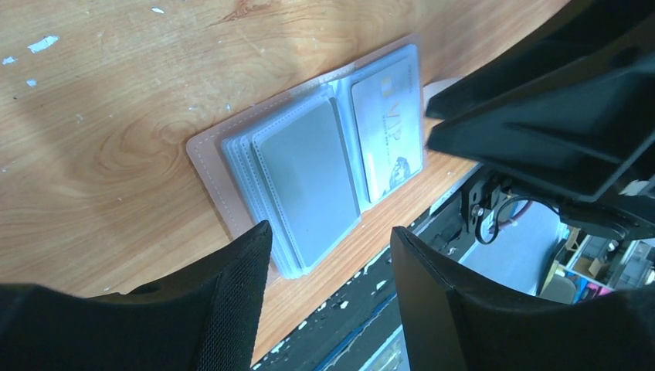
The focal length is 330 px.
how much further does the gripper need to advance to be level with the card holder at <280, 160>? 1.3 in.
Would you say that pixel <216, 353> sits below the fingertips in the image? Yes.
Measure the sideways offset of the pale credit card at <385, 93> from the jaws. 1.2 in to the right.
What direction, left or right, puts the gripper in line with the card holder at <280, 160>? Left.
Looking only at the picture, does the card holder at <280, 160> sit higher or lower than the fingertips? Higher.
